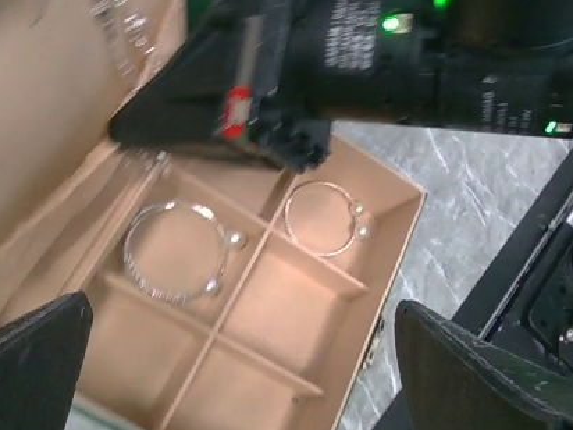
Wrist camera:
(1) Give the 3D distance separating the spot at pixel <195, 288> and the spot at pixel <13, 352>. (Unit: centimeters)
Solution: 25.8 centimetres
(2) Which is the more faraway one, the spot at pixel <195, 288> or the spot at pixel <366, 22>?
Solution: The spot at pixel <195, 288>
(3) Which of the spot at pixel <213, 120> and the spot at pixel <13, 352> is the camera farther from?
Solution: The spot at pixel <213, 120>
